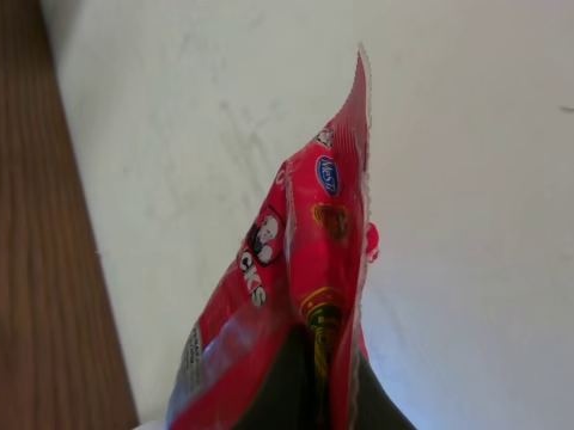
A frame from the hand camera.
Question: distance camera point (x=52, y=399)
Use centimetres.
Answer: About 22.4 cm

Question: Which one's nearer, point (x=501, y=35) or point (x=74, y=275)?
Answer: Point (x=501, y=35)

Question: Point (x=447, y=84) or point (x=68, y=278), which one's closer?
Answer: Point (x=447, y=84)

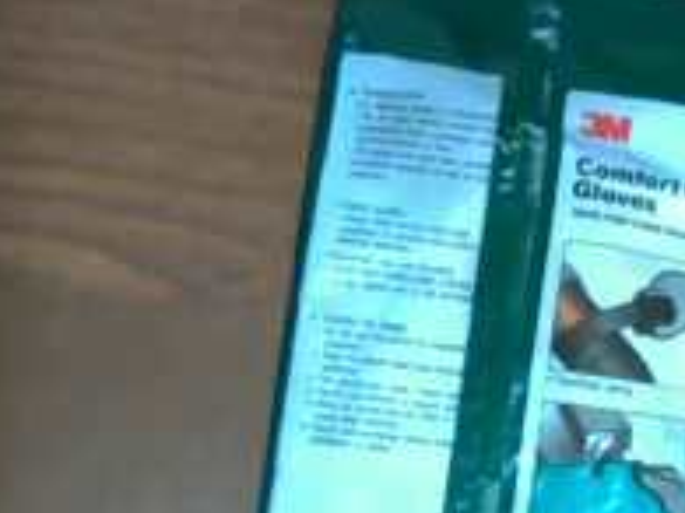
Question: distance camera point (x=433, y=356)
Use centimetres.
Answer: About 33.6 cm

